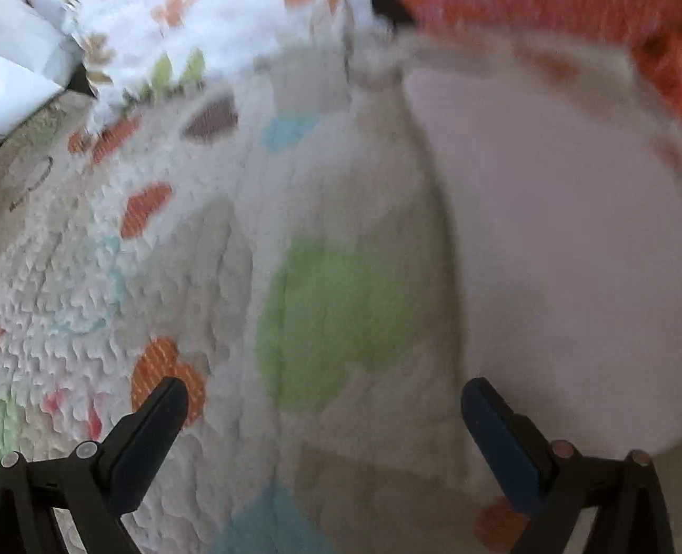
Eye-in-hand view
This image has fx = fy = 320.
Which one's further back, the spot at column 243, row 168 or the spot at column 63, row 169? The spot at column 63, row 169.
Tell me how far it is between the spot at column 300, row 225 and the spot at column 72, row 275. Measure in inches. Roughly 8.6 inches.
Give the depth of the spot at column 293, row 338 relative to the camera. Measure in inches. Roughly 6.2 inches.
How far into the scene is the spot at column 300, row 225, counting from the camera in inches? Roughly 7.6 inches.
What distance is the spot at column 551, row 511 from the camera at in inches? Roughly 1.7 inches.
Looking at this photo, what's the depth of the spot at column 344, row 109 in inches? Roughly 9.8 inches.
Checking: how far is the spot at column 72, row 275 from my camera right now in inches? Roughly 8.5 inches.
